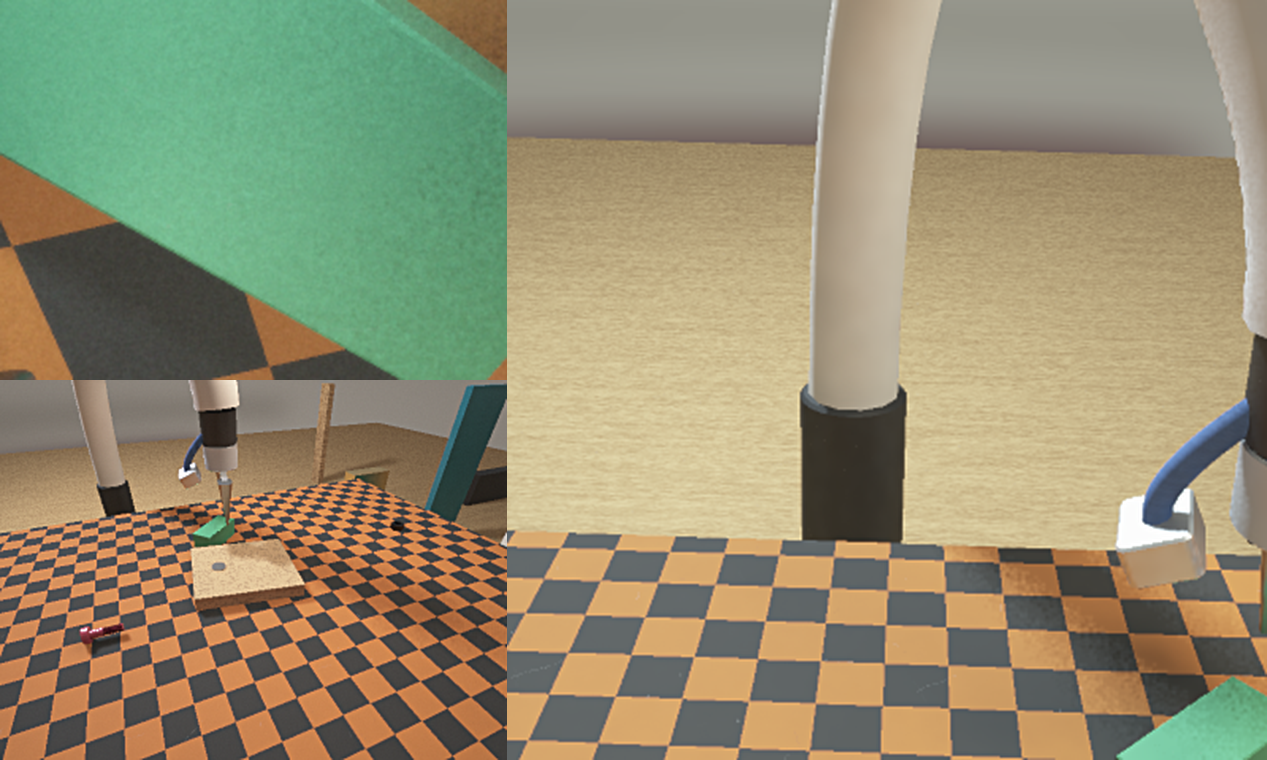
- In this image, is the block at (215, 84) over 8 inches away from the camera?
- nope
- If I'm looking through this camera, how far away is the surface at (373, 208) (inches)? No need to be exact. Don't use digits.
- four inches
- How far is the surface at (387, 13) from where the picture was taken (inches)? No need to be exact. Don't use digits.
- three inches
